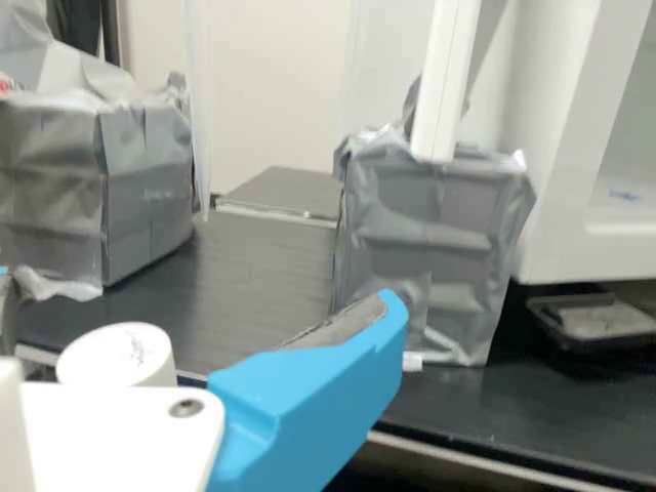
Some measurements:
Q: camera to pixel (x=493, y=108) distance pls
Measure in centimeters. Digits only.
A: 27.9
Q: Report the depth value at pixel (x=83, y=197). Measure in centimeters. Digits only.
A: 27.0
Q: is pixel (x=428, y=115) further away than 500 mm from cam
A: No
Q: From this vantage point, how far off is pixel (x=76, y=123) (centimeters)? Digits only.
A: 25.7
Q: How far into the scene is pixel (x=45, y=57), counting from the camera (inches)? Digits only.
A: 11.2
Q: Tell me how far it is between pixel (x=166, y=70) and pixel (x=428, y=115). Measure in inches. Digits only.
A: 38.1
